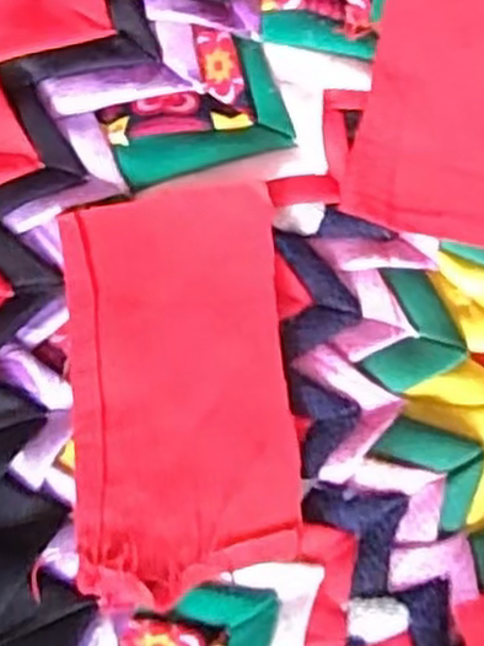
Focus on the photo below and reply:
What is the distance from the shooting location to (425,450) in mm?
170

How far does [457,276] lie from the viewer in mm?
175

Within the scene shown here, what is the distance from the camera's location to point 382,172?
0.168m

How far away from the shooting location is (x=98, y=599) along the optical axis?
167 millimetres

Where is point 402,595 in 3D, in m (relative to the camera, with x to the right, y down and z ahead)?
(0.028, 0.047, 0.168)

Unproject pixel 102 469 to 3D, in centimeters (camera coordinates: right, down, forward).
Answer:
(-2.5, 2.6, 16.7)

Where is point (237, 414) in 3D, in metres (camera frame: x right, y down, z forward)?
(-0.001, 0.016, 0.168)

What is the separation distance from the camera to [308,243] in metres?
0.174

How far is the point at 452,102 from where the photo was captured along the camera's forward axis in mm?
171

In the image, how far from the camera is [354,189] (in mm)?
167

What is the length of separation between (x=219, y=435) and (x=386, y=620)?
4.3 centimetres

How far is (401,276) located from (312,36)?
0.162ft

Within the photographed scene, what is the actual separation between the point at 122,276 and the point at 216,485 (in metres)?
0.042

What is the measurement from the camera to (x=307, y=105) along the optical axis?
0.569 feet

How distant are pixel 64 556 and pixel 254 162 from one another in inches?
3.13

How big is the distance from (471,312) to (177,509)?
6.6cm

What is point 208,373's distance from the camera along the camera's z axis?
170 millimetres

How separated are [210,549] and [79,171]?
0.074 meters
